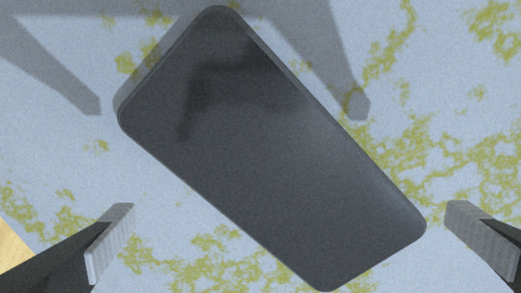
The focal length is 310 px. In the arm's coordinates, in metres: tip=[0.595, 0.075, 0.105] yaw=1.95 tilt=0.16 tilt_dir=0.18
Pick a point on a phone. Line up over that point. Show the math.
Phone: pixel (267, 153)
Spot straight below the gripper: (286, 166)
Gap right in the picture ~ -0.008 m
Gap up in the picture ~ 0.006 m
Picture right, in the arm's axes = (cos(yaw), sin(yaw)) = (cos(1.95), sin(1.95)) = (-0.370, 0.929)
Picture up, in the arm's axes = (-sin(yaw), cos(yaw)) = (-0.929, -0.370)
Move = gap right * picture right + gap up * picture up = -0.008 * (-0.370, 0.929) + 0.006 * (-0.929, -0.370) = (-0.003, -0.010) m
Target = tip + move = (0.595, 0.075) + (-0.003, -0.010) = (0.592, 0.065) m
Distance to move = sqrt((-0.003)**2 + (-0.010)**2) = 0.010 m
Lined up to begin with (within 0.02 m)? 0.010 < 0.02, so yes
